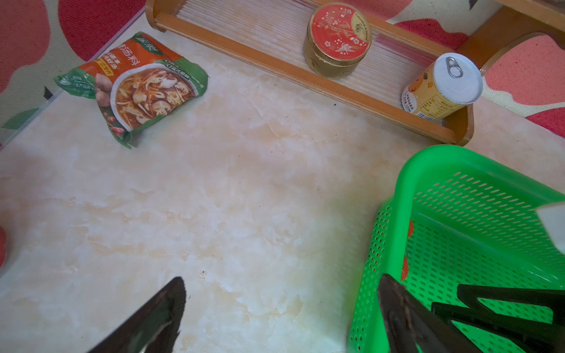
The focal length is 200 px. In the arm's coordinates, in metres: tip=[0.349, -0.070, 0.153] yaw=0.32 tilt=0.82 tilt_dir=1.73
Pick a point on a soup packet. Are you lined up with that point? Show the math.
Soup packet: at (142, 80)
Spot straight below the gripper: (258, 262)
Gap right in the picture ≈ -0.156 m
Gap up in the picture ≈ 0.204 m
Picture right, in the arm's axes = (cos(yaw), sin(yaw)) = (cos(0.32), sin(0.32)) = (0.949, 0.315)
Picture up, in the arm's axes = (-sin(yaw), cos(yaw)) = (-0.315, 0.949)
Move = gap right × picture right + gap up × picture up = -0.156 × (0.949, 0.315) + 0.204 × (-0.315, 0.949) = (-0.212, 0.144) m
New position = tip + move = (0.349, -0.070) + (-0.212, 0.144) = (0.137, 0.074) m
Length of the move = √((-0.212)² + 0.144²) = 0.256 m
Lined up (within 0.02 m)? 0.256 ≥ 0.02, so no
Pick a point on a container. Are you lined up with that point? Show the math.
Container: at (338, 39)
Spot straight below the gripper: (258, 262)
Gap right in the picture ≈ 0.105 m
Gap up in the picture ≈ 0.286 m
Picture right, in the arm's axes = (cos(yaw), sin(yaw)) = (cos(0.32), sin(0.32)) = (0.949, 0.315)
Picture up, in the arm's axes = (-sin(yaw), cos(yaw)) = (-0.315, 0.949)
Move = gap right × picture right + gap up × picture up = 0.105 × (0.949, 0.315) + 0.286 × (-0.315, 0.949) = (0.010, 0.304) m
New position = tip + move = (0.349, -0.070) + (0.010, 0.304) = (0.359, 0.234) m
Length of the move = √(0.010² + 0.304²) = 0.304 m
Lined up (within 0.02 m)? 0.304 ≥ 0.02, so no
